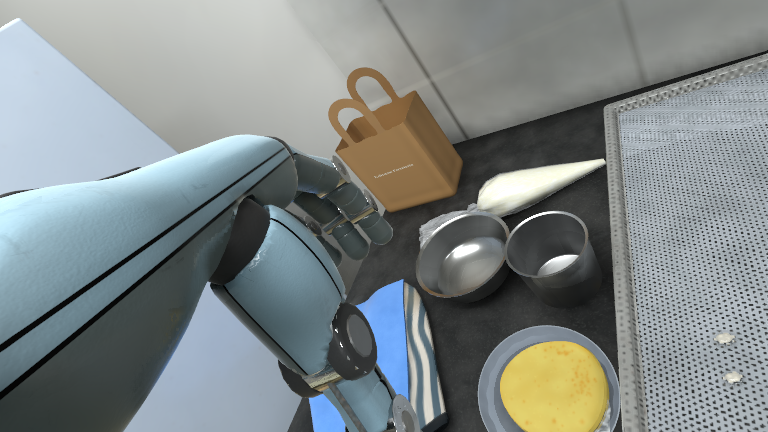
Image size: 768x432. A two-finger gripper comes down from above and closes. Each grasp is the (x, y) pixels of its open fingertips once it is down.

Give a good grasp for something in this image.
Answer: [[510, 290], [540, 273]]

